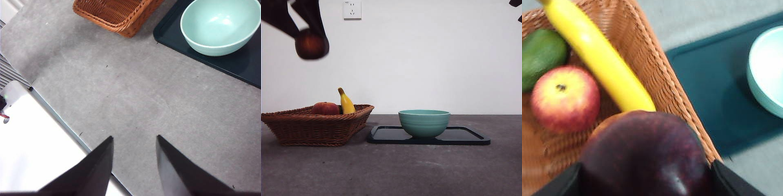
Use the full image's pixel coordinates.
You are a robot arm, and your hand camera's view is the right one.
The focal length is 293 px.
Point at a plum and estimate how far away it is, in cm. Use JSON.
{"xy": [647, 188], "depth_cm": 9.7}
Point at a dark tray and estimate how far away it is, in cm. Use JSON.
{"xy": [714, 92], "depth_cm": 38.7}
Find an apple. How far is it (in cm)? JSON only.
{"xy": [565, 98], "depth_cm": 28.9}
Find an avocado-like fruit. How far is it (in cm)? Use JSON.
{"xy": [537, 59], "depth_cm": 32.5}
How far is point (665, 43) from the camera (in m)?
0.419
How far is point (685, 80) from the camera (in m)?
0.393
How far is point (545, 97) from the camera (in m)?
0.289
